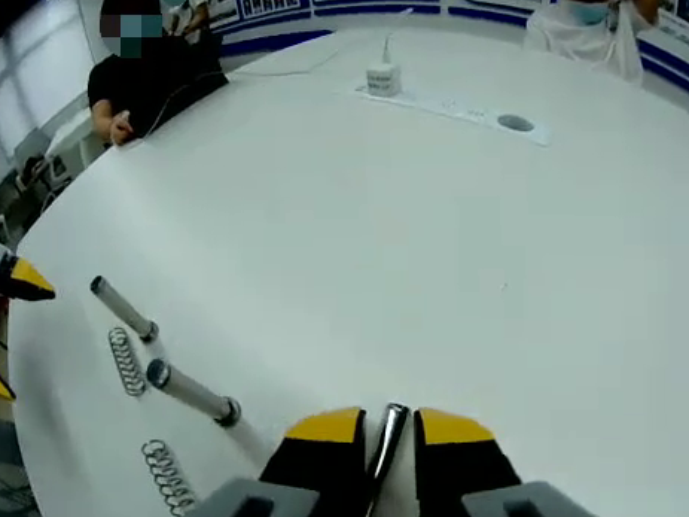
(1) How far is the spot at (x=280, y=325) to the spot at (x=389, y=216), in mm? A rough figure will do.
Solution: Roughly 103 millimetres.
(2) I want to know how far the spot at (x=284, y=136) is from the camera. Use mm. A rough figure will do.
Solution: 325 millimetres, roughly.
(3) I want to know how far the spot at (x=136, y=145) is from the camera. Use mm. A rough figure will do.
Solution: About 457 millimetres.
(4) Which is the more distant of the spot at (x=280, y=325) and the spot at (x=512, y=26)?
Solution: That would be the spot at (x=512, y=26).
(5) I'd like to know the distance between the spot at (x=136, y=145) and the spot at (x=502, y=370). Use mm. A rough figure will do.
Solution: Around 624 millimetres, point to point.
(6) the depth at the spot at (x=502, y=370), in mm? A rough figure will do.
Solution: It's about 131 millimetres away.
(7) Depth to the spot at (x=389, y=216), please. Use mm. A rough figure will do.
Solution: It's 213 millimetres away.
